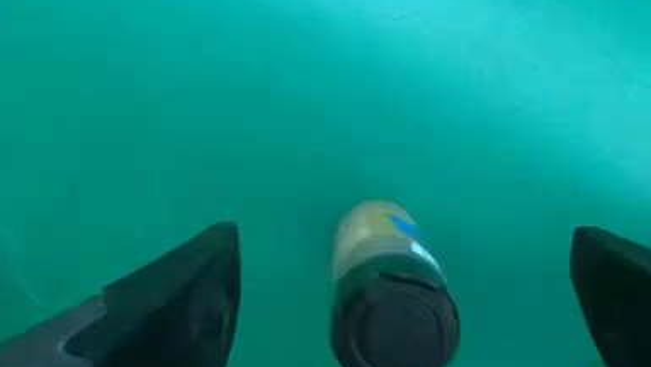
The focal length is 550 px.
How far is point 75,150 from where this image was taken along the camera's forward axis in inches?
10.93

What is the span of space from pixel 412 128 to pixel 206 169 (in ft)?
0.342

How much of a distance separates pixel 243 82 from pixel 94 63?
0.237ft

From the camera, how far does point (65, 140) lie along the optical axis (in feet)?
0.908

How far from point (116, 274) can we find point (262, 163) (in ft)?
0.313

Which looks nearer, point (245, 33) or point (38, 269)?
point (245, 33)

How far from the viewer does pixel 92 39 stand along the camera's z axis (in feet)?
0.873

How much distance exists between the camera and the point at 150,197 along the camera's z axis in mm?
281

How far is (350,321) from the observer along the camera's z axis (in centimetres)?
18.1

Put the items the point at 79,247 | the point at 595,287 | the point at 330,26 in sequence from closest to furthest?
the point at 595,287 → the point at 330,26 → the point at 79,247

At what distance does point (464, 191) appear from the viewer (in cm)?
27.5

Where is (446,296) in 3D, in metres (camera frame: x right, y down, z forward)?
(0.040, 0.037, 0.179)

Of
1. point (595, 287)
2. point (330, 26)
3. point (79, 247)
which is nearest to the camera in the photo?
point (595, 287)

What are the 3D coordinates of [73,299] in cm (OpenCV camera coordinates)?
(-12.9, 6.0, 29.4)

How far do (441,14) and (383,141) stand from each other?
6.8cm

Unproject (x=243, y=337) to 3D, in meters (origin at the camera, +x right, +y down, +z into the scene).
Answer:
(-0.042, 0.080, 0.295)

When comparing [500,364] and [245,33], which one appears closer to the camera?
[245,33]

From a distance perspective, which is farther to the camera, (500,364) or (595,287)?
(500,364)

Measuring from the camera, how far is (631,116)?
263mm

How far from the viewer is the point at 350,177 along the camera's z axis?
0.275 meters

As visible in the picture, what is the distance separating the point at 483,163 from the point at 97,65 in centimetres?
19.5

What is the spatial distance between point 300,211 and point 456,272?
0.285 feet

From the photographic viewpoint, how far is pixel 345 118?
269 mm
